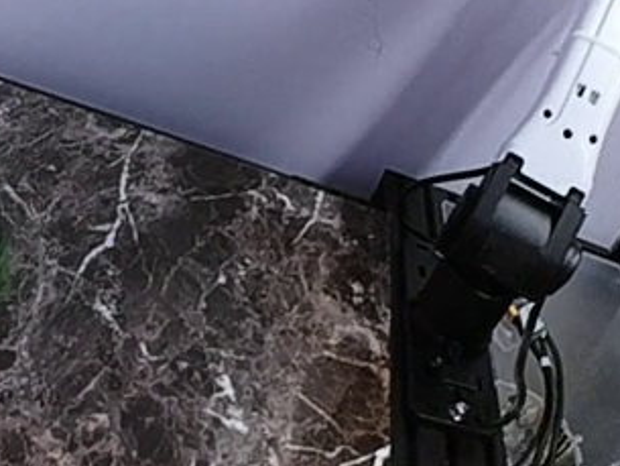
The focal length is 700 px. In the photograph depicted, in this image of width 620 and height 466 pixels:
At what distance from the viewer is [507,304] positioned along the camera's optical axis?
1.551ft

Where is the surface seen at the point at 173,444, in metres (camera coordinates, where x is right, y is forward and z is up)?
(-0.075, 0.371, -0.118)

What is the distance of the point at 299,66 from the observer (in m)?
0.644

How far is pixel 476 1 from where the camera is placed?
0.594m

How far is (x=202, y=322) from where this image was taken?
0.453 m

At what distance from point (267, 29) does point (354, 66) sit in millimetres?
89

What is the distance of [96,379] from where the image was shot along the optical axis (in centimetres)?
38.6

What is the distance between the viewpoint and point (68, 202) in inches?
19.54

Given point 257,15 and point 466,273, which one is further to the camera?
point 257,15

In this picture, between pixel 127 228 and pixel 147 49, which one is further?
pixel 147 49

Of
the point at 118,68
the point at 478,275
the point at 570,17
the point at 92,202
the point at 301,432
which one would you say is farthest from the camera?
the point at 118,68

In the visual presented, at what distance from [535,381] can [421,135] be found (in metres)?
0.274

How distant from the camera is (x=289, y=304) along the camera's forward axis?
19.57 inches

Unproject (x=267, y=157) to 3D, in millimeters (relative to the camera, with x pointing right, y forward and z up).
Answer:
(-43, 703, 76)

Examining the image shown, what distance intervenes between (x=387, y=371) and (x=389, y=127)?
0.281 m

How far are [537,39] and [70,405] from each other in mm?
505

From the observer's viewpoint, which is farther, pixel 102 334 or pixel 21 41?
pixel 21 41

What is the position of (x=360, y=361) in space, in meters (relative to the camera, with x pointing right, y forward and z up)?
(0.035, 0.476, -0.088)

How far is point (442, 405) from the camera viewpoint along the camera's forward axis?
45.6cm

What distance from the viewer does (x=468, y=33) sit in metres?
0.613

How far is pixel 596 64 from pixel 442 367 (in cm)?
23.0

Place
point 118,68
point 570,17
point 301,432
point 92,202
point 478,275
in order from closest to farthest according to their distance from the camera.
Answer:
1. point 301,432
2. point 478,275
3. point 92,202
4. point 570,17
5. point 118,68

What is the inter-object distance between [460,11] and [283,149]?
0.223 metres
